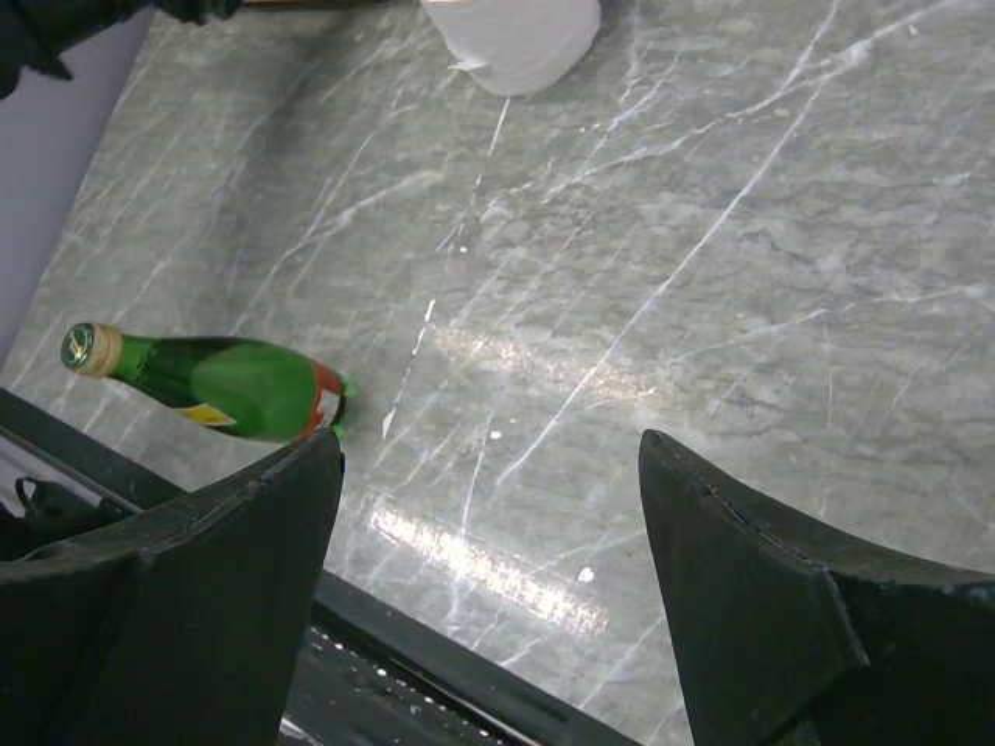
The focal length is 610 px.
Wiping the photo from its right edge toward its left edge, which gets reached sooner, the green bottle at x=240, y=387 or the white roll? the white roll
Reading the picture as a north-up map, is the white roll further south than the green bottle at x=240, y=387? no
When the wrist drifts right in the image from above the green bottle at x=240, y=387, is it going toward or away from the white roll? toward
